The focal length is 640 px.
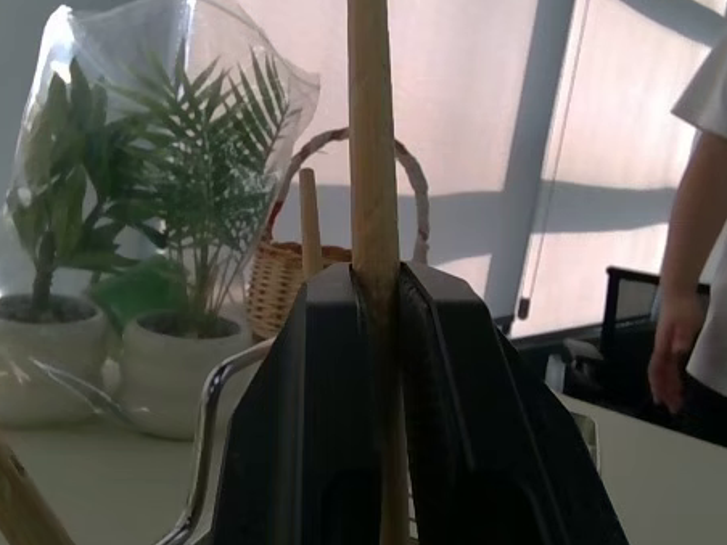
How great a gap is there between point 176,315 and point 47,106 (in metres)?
0.197

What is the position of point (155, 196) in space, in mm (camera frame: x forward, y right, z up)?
(467, -157, 57)

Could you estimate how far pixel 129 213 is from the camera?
47.2 centimetres

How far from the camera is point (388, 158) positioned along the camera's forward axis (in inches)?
3.82

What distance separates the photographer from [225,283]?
49.5cm

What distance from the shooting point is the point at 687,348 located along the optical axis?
0.973 meters

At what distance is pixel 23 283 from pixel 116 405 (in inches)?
4.71

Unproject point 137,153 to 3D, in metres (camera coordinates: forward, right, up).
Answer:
(0.463, -0.170, 0.089)

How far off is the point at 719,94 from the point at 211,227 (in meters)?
0.816

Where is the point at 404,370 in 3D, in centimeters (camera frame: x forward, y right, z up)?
(8.6, 0.5, -1.3)

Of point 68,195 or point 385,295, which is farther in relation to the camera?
point 68,195

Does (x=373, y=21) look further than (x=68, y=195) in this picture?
No

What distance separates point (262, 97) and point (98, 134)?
0.131 meters

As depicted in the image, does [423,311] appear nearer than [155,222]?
Yes

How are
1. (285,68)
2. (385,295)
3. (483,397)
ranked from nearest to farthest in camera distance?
(483,397), (385,295), (285,68)

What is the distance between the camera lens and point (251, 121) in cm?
49.3

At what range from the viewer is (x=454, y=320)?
0.245 feet

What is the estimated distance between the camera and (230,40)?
48.6 cm

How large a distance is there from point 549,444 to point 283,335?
0.031m

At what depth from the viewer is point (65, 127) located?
472mm

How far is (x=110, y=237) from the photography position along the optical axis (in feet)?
1.553

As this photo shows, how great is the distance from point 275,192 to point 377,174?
0.436 meters

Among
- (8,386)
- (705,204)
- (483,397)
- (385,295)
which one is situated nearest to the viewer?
(483,397)
